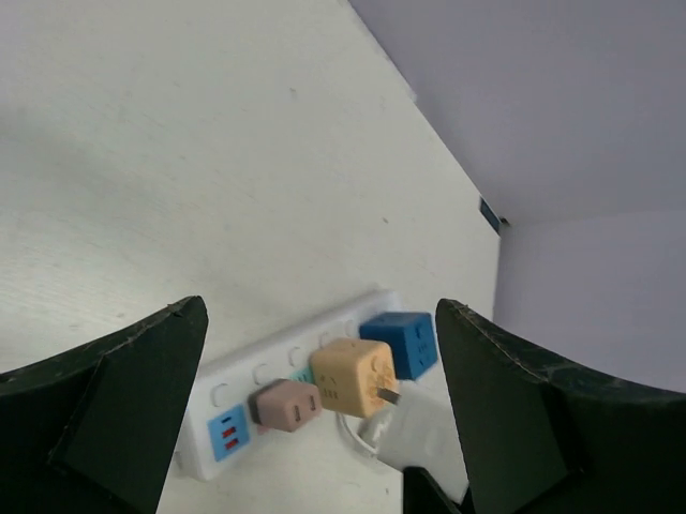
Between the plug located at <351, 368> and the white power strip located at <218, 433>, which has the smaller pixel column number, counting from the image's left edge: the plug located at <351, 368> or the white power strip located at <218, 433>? the white power strip
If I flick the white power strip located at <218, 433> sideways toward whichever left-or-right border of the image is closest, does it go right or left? left
